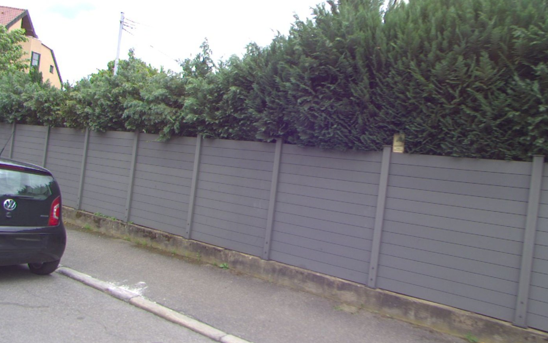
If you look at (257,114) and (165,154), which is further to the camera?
(165,154)

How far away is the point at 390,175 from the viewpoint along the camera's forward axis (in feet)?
17.0

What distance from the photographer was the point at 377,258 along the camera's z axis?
5159 millimetres

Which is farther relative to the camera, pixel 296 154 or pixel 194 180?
pixel 194 180

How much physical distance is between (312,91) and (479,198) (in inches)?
101

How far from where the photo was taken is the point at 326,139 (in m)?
5.63

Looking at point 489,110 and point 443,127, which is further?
point 443,127

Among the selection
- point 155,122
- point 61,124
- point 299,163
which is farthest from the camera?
point 61,124

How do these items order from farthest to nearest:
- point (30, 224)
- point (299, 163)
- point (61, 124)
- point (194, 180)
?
point (61, 124), point (194, 180), point (299, 163), point (30, 224)

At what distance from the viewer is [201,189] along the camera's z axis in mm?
7180

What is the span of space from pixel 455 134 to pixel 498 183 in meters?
0.75

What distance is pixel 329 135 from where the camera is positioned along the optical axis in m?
5.57

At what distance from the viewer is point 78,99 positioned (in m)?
9.57

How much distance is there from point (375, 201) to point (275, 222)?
1683 millimetres

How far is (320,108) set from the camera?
18.0ft

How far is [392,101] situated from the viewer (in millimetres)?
5048

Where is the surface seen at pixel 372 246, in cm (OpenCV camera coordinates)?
(135, 99, 522)

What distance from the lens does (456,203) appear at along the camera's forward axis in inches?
185

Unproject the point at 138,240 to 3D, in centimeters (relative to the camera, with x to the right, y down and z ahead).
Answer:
(-265, 132, 790)

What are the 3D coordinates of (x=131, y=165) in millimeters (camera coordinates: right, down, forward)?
(-2955, -115, 8392)

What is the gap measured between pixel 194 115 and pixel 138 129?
2092 millimetres

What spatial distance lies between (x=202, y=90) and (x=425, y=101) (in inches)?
158

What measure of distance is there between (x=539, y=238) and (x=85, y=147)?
29.5ft
